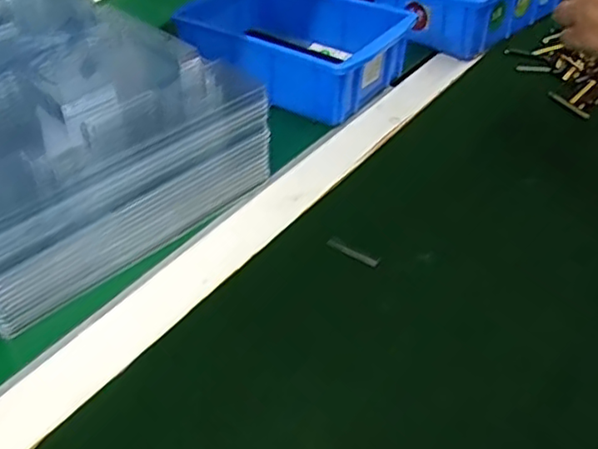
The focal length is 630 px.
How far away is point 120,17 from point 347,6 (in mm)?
226

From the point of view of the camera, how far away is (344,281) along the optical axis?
1.319ft

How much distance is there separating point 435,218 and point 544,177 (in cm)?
9.7

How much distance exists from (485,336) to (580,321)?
0.069 meters

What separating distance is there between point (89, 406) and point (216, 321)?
0.086 metres

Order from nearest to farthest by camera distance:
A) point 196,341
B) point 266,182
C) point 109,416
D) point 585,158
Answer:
point 109,416 < point 196,341 < point 266,182 < point 585,158

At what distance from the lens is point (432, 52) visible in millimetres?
694

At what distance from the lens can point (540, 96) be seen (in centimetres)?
60.4

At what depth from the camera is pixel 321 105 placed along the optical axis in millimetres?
545

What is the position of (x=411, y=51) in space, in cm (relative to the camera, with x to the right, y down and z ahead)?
(12.6, -19.5, 71.8)

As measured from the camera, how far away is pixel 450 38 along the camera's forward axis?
2.119 ft

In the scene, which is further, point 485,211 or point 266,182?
point 485,211

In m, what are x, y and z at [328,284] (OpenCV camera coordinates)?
(0.018, 0.037, 0.398)

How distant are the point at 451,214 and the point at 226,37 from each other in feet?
0.845

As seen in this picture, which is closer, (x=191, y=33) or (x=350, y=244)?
(x=350, y=244)

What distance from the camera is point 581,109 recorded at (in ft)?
1.916

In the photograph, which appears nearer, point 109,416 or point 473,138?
point 109,416

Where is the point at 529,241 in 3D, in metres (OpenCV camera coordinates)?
(0.191, 0.014, 0.554)

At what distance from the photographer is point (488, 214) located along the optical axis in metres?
0.566

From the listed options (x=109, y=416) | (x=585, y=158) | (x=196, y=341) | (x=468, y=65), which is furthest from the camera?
(x=468, y=65)

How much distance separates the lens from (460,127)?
0.599 metres

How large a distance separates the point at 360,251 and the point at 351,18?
294 millimetres

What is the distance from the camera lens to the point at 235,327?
378mm
